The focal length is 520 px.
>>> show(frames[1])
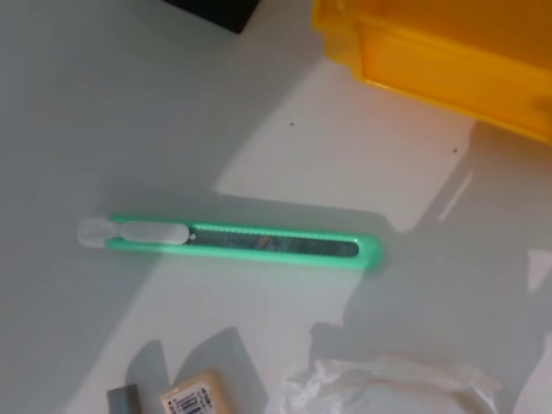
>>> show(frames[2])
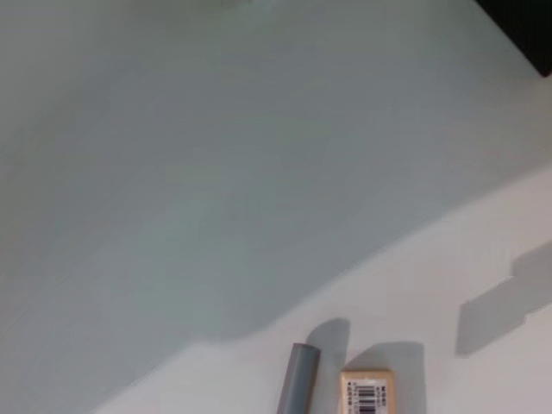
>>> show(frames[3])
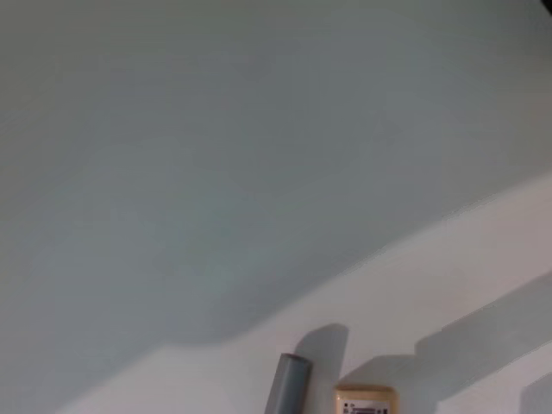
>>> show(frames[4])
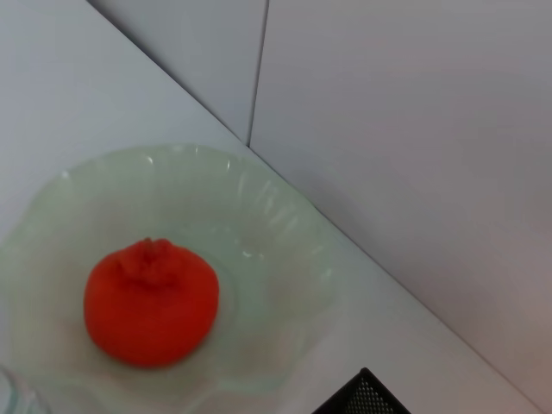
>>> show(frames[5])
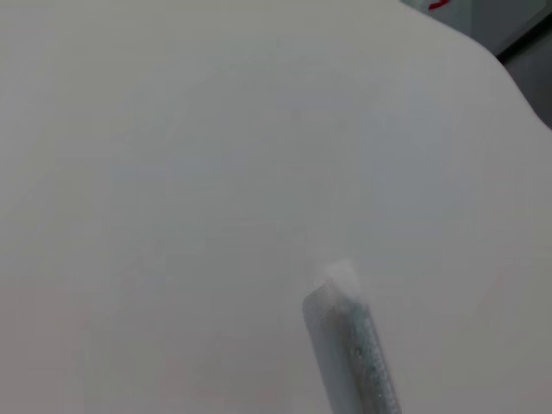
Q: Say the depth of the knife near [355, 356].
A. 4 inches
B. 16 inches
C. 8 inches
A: C. 8 inches
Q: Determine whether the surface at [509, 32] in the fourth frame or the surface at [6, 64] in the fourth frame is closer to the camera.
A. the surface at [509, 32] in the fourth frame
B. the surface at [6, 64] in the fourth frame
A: A. the surface at [509, 32] in the fourth frame
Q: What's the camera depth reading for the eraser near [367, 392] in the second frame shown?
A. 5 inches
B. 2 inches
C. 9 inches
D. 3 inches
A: C. 9 inches
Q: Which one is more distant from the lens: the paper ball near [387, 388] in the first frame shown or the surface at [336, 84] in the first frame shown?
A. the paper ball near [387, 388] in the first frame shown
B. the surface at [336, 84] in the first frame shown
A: B. the surface at [336, 84] in the first frame shown
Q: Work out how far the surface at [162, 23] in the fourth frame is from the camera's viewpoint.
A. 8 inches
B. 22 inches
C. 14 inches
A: B. 22 inches
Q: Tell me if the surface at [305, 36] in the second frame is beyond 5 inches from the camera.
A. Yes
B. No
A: A. Yes
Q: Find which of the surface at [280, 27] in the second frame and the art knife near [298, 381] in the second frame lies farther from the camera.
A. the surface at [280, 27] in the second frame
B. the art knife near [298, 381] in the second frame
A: A. the surface at [280, 27] in the second frame
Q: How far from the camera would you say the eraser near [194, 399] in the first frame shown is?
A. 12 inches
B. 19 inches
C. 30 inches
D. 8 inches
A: D. 8 inches
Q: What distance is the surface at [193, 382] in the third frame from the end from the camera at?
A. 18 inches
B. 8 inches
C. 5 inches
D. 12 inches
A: B. 8 inches
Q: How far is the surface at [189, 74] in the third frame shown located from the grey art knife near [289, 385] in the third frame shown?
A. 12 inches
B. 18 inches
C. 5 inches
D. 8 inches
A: C. 5 inches
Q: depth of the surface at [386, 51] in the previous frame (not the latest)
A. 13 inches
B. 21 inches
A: A. 13 inches
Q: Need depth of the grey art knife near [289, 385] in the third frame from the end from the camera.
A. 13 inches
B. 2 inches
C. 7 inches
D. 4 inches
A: C. 7 inches
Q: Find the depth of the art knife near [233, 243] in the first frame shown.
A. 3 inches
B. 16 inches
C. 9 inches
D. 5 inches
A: C. 9 inches
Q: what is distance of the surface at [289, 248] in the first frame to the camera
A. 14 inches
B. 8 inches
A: B. 8 inches
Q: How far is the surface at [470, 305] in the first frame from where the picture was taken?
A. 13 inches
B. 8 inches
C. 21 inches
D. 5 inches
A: B. 8 inches
